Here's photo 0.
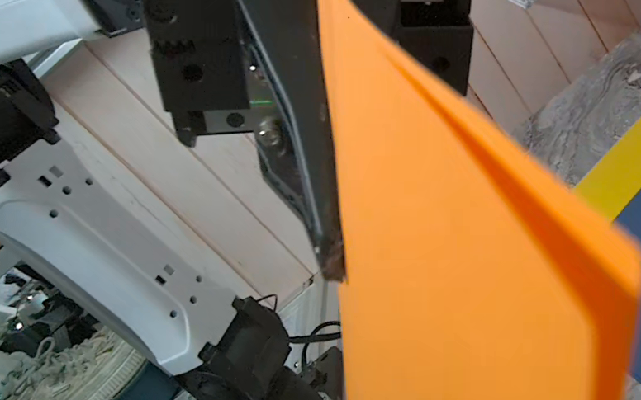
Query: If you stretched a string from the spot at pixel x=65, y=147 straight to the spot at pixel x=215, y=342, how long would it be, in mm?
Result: That's roughly 179 millimetres.
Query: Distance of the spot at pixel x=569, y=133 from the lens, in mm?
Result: Roughly 596 millimetres from the viewpoint.
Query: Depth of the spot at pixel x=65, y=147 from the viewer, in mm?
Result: That's 471 millimetres.
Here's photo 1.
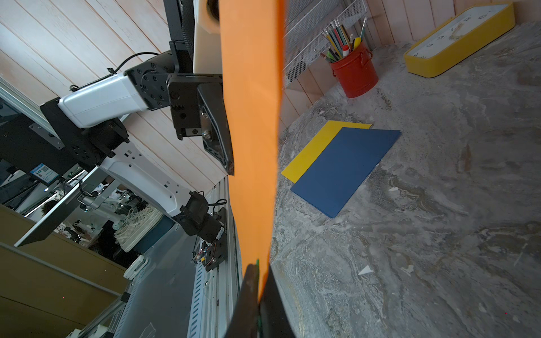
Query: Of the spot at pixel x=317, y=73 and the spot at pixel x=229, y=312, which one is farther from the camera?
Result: Probably the spot at pixel x=317, y=73.
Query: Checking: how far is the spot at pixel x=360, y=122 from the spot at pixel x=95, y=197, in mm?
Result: They're about 1099 millimetres apart.
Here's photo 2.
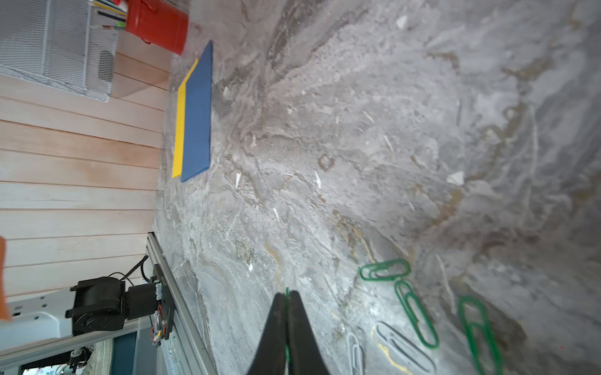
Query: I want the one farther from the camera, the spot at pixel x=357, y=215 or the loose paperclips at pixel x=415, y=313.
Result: the spot at pixel x=357, y=215
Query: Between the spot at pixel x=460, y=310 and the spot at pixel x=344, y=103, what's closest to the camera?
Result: That would be the spot at pixel x=460, y=310.
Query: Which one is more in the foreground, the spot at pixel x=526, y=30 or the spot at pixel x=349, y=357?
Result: That's the spot at pixel x=526, y=30.
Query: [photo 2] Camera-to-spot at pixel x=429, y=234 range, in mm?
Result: 100 millimetres from the camera.
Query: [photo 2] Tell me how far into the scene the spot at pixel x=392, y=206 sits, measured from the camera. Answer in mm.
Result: Around 115 millimetres.
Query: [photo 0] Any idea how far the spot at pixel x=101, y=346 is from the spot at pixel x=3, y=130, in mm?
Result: Estimated: 626 millimetres.
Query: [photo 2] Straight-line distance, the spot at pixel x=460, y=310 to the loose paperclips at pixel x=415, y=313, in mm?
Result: Around 19 millimetres, point to point.
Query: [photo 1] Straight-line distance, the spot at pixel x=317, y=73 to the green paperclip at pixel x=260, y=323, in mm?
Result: About 763 millimetres.
